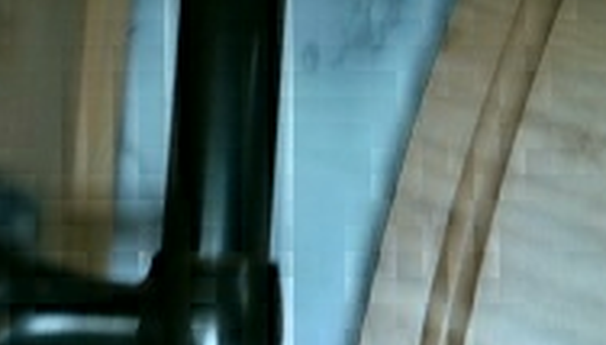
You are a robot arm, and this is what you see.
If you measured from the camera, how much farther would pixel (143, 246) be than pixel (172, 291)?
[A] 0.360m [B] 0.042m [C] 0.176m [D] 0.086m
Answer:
[D] 0.086m
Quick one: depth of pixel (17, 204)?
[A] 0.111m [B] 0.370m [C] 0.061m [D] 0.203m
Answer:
[D] 0.203m
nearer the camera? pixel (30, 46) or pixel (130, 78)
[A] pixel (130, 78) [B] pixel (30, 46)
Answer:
[B] pixel (30, 46)
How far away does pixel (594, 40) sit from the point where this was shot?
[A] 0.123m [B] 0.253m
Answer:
[B] 0.253m
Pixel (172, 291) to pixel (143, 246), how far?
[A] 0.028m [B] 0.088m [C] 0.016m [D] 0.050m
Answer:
[B] 0.088m
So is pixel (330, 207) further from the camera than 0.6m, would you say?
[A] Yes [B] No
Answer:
[B] No
